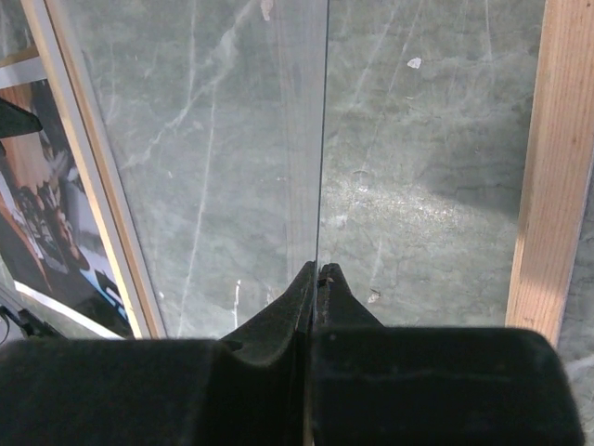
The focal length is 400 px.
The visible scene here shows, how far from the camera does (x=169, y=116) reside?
26.3 centimetres

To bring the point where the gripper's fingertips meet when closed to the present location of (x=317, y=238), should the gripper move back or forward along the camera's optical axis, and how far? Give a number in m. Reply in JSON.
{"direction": "forward", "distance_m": 0.068}

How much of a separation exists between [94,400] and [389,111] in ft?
0.508

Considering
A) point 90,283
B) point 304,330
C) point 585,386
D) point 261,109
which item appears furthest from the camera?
point 90,283

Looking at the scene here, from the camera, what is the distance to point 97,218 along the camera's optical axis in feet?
1.127

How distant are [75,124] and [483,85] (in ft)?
0.946

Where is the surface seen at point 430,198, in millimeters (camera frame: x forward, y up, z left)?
(167, 10, -57)

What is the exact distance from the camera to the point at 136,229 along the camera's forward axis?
35.3cm

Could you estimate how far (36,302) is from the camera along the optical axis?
25.67 inches

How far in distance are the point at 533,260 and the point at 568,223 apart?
0.063 ft

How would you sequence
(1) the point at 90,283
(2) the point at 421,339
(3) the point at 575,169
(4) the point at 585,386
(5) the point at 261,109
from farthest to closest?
(1) the point at 90,283
(5) the point at 261,109
(4) the point at 585,386
(3) the point at 575,169
(2) the point at 421,339

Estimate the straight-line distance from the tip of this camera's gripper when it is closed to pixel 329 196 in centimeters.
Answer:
6.3

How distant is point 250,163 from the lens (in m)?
0.231

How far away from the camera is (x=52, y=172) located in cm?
40.9

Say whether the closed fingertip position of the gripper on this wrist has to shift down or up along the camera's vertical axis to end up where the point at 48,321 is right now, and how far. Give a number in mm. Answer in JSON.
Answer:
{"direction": "down", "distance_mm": 133}

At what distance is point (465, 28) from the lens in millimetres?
134

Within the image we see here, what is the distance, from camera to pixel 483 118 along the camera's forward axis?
0.141 metres

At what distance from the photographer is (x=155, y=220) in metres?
0.325

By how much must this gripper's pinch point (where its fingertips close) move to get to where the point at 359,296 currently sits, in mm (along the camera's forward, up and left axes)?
(66, -22, -24)

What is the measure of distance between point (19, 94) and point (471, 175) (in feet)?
1.311

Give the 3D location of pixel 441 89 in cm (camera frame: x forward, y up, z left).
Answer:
(14.7, 5.0, -5.5)

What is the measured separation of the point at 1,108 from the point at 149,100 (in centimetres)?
15.5

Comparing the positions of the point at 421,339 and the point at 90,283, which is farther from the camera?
the point at 90,283

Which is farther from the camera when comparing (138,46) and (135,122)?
(135,122)

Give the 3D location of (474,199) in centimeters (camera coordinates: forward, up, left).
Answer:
(15.4, 0.9, -7.1)

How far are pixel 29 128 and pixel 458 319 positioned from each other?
0.360 m
